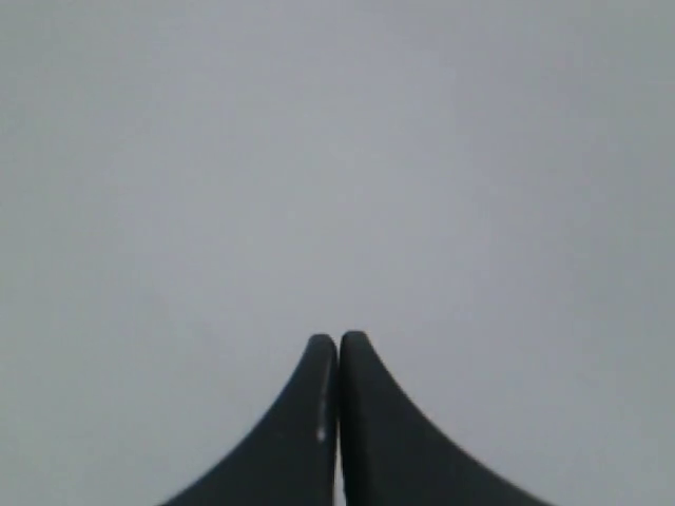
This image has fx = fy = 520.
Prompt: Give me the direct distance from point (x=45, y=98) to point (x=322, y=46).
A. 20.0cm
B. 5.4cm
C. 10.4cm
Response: A

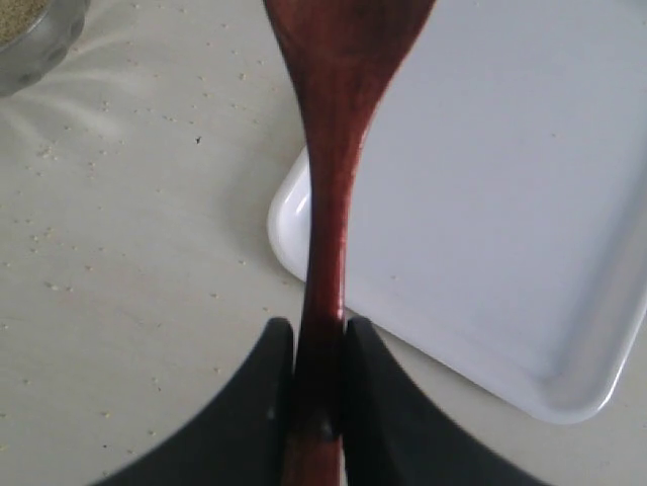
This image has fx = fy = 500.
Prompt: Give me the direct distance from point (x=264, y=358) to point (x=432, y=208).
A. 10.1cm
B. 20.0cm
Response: B

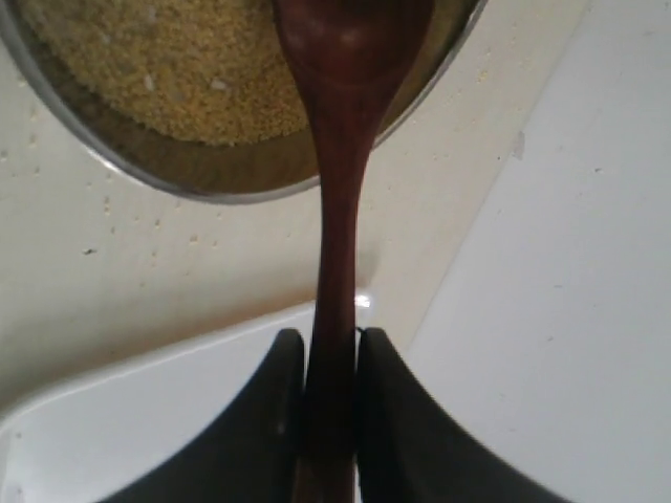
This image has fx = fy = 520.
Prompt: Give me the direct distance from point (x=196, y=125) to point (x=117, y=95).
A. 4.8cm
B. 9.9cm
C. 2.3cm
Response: C

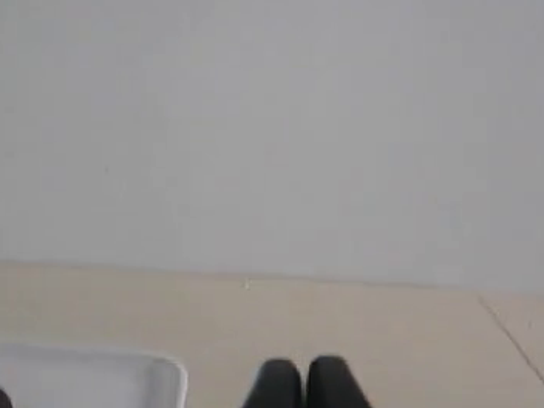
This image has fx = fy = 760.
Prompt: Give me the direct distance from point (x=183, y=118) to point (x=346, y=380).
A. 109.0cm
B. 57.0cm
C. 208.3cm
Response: B

